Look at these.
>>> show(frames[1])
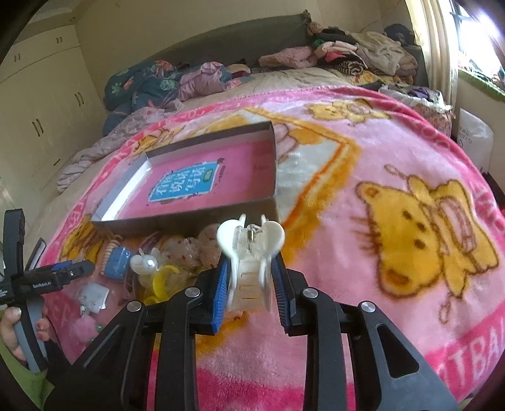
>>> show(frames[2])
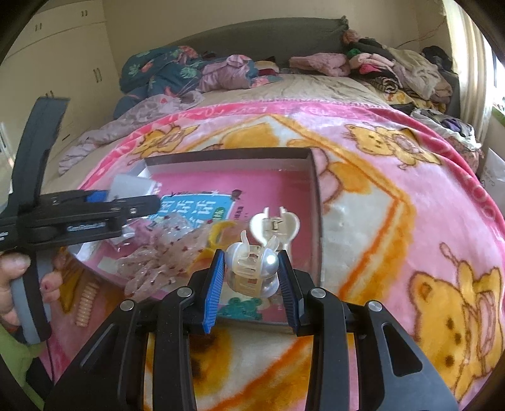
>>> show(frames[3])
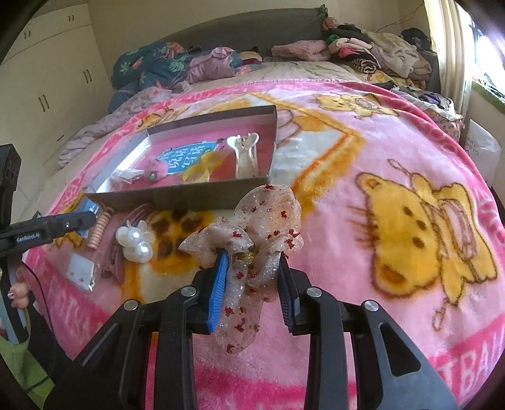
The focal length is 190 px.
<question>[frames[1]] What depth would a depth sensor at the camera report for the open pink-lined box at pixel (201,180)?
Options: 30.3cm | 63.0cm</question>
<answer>30.3cm</answer>
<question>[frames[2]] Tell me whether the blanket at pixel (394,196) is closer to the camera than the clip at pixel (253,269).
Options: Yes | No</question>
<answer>No</answer>
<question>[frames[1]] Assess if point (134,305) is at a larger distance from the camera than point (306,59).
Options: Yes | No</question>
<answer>No</answer>
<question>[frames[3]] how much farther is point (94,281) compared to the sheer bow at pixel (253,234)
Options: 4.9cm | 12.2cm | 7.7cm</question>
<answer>4.9cm</answer>
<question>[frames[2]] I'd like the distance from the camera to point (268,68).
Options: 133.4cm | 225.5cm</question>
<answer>133.4cm</answer>
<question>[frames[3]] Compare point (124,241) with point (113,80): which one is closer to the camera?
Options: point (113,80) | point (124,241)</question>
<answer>point (124,241)</answer>
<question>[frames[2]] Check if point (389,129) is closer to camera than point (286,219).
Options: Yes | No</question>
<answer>No</answer>
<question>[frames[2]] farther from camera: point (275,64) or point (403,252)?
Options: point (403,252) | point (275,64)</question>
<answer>point (275,64)</answer>
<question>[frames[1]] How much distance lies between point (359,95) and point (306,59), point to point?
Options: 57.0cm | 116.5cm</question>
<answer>116.5cm</answer>
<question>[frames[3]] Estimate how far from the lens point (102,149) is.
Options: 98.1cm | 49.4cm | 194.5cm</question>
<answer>49.4cm</answer>
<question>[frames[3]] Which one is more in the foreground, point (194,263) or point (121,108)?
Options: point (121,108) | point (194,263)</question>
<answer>point (194,263)</answer>
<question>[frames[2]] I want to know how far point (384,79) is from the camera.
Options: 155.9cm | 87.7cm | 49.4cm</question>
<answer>87.7cm</answer>
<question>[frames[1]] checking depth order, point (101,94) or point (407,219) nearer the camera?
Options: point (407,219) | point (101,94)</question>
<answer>point (407,219)</answer>
